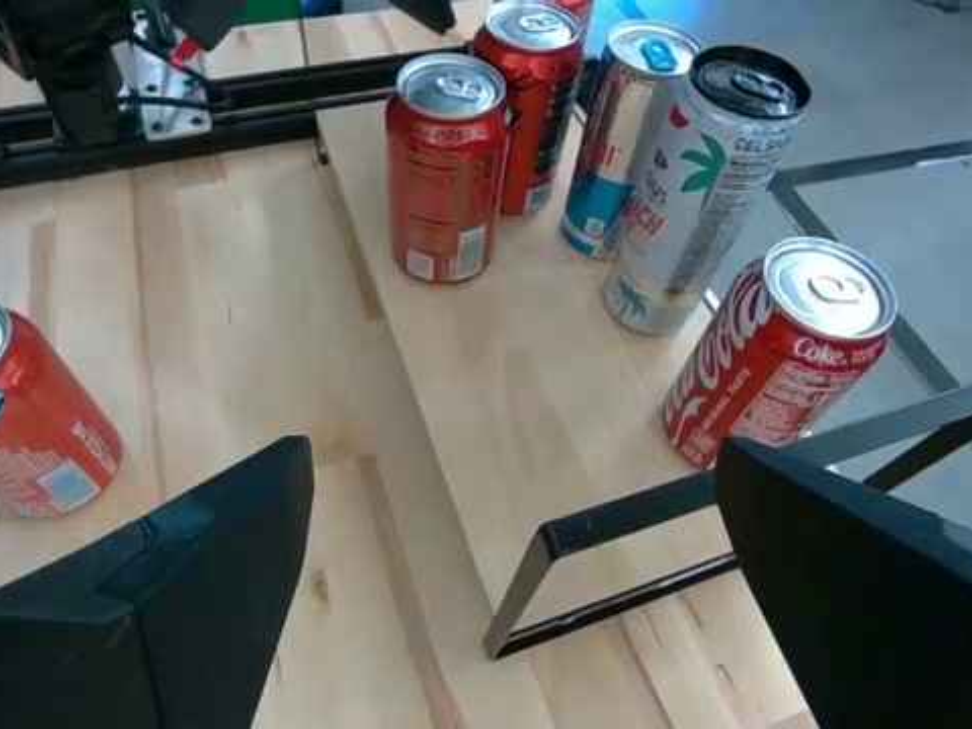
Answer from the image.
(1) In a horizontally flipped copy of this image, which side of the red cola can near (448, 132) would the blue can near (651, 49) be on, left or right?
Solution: Left.
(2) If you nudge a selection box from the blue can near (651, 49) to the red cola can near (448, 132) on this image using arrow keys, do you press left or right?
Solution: Left.
